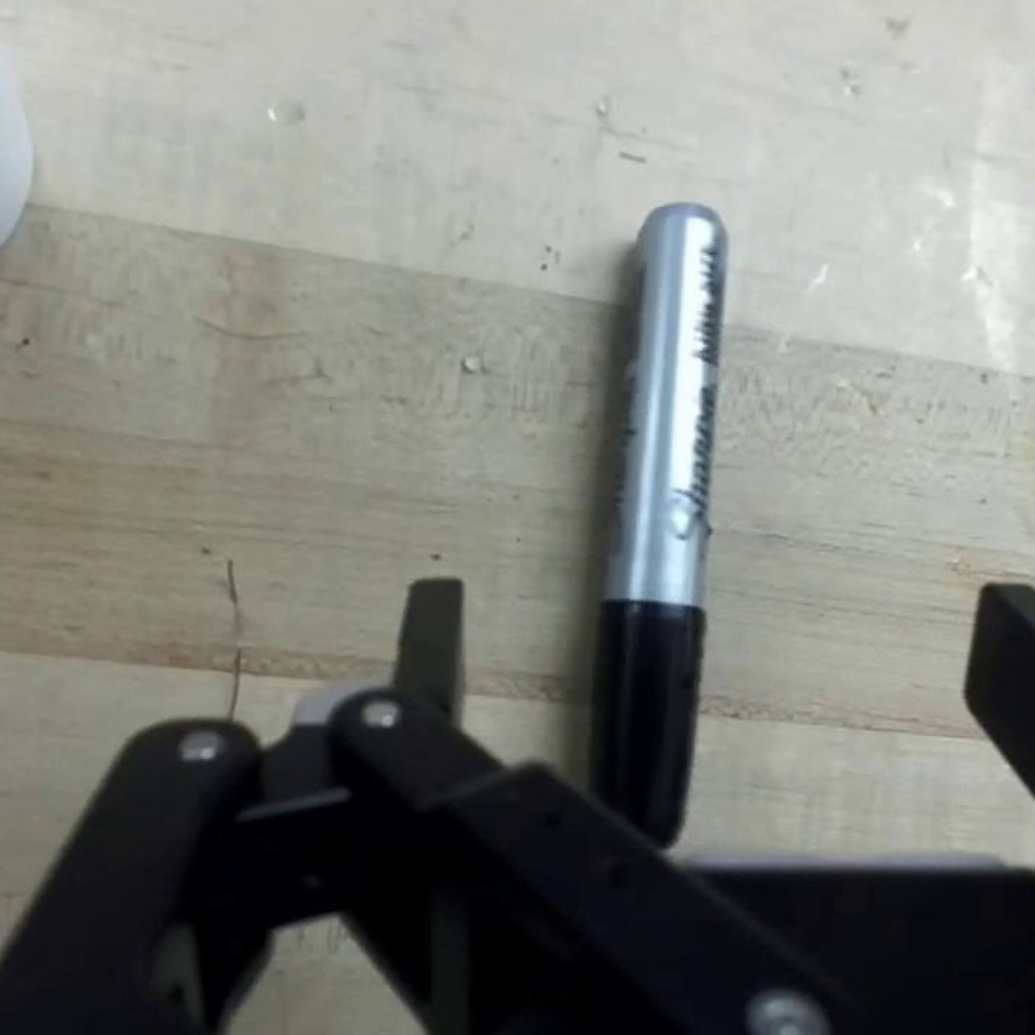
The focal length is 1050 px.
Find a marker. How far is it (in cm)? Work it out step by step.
Pixel: (651, 613)
Edges: (616, 519), (709, 528)
Apparent size = √((709 − 616)² + (528 − 519)²) = 93 px
Real size ≈ 2.0 cm
Depth = focal length × real size ÷ apparent size = 1050 × 2.0 ÷ 93 = 22.6 cm
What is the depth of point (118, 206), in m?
0.22
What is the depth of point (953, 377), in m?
0.27
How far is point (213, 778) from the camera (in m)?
0.10
